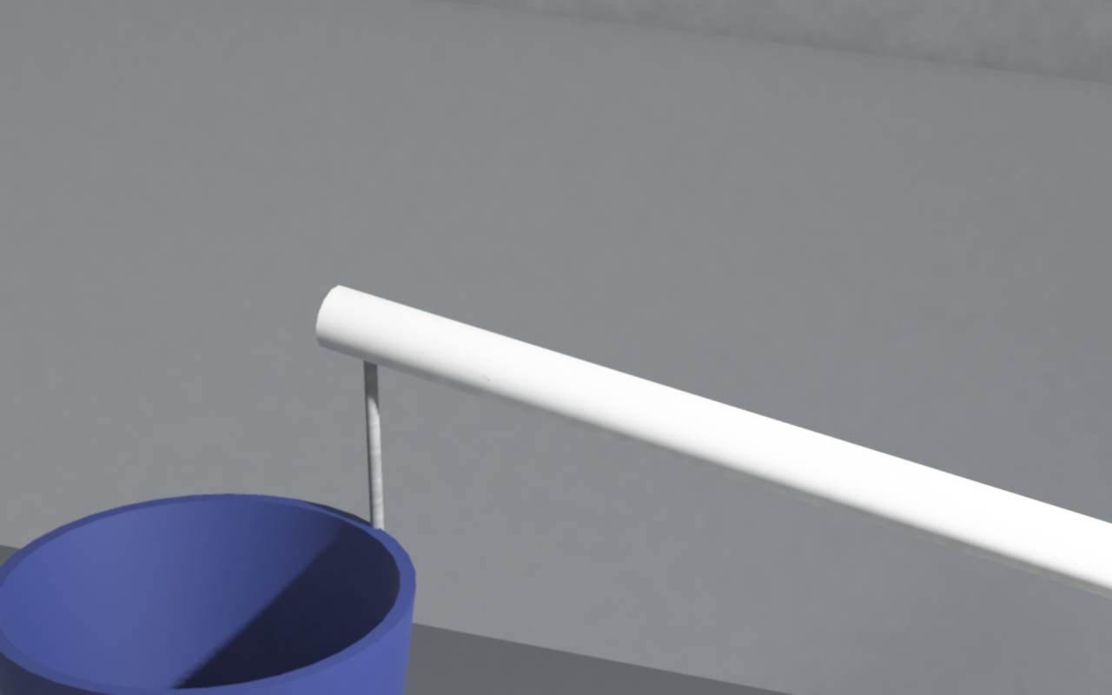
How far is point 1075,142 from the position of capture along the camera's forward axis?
3.793m

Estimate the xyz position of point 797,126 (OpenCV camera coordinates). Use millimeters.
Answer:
(325, -297, 3867)

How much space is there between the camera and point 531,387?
0.534 m

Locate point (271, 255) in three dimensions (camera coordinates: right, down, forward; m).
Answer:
(-0.341, -0.110, 3.448)

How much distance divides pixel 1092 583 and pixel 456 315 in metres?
2.778

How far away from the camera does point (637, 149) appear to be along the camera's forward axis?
378.7 centimetres

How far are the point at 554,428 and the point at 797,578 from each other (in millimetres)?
407

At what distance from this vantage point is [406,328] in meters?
0.544

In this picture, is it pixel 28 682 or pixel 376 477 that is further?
pixel 376 477

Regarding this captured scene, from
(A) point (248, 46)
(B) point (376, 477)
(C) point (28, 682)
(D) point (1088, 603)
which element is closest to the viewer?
(C) point (28, 682)

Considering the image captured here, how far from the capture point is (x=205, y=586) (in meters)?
0.586

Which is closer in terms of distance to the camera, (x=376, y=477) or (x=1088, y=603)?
(x=376, y=477)

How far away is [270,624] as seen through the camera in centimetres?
58.7

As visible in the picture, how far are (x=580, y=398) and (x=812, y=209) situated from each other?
3.060 meters

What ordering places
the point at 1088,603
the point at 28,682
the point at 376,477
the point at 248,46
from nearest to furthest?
the point at 28,682, the point at 376,477, the point at 1088,603, the point at 248,46

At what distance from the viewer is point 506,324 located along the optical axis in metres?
3.240

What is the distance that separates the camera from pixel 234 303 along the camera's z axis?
130.28 inches

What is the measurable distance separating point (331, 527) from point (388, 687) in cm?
4.8

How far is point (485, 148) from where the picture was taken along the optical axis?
3.802m

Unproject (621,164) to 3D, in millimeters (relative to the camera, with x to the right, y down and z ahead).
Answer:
(85, -237, 3734)

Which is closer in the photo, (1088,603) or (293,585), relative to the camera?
(293,585)

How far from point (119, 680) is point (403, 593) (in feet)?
0.246
